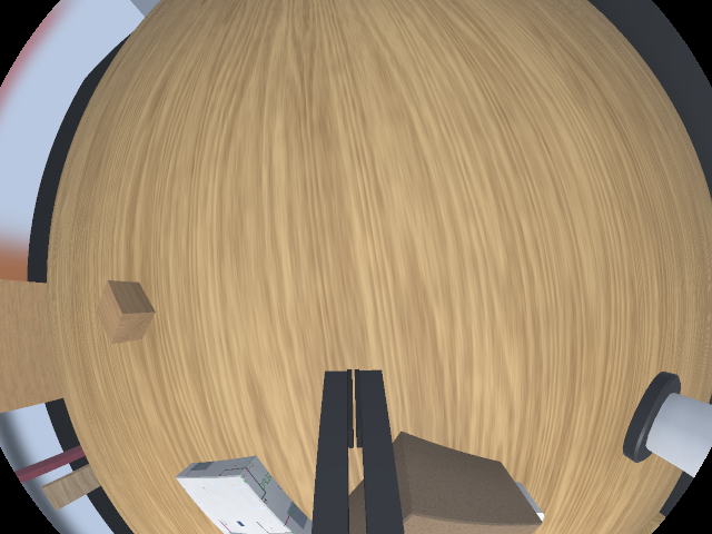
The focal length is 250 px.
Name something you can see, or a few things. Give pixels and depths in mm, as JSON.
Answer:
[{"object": "block", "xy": [125, 310], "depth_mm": 102}, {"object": "box", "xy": [451, 493], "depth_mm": 64}]

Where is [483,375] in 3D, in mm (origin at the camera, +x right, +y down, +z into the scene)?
(65, 55, 107)

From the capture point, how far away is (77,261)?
145 millimetres

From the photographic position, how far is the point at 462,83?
122mm

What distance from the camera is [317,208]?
0.400 feet

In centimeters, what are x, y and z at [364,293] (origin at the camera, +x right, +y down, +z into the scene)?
(0.4, 1.2, 11.6)

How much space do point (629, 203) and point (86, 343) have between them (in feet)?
1.660

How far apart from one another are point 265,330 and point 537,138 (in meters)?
0.201

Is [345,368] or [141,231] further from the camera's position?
[141,231]

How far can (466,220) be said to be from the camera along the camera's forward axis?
11.5 cm

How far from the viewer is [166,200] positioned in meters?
0.134

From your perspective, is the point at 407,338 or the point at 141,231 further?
the point at 141,231

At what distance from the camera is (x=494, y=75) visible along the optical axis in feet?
0.397

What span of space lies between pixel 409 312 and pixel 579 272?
109 mm

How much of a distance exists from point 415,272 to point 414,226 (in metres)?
0.022

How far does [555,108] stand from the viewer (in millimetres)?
115

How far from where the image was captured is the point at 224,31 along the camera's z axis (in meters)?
0.153
